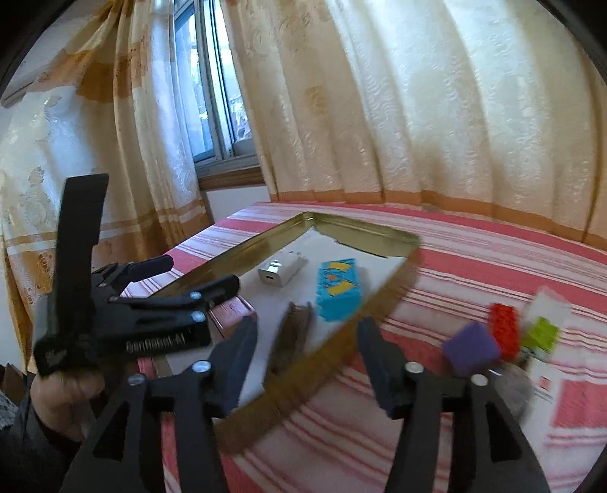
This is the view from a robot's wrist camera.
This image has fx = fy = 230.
* **camera-to-tray at pixel (395, 281) distance:** 8 inches
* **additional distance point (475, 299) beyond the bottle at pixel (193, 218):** not found
* **purple block position in the image:** (470, 349)
* **range to the box at pixel (231, 315):** 9 inches
